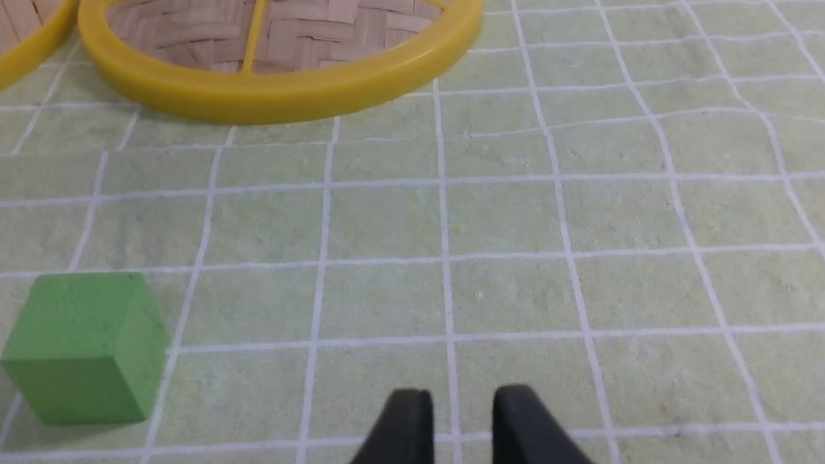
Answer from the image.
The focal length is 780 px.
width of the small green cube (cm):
5.0
